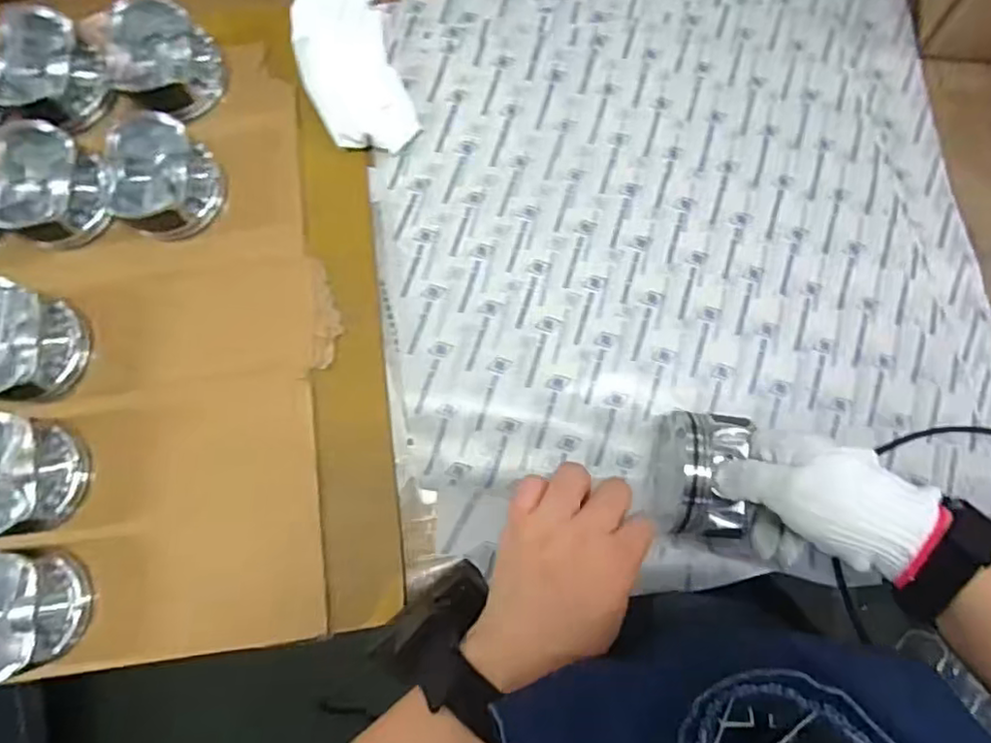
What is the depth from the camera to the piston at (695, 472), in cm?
42.9
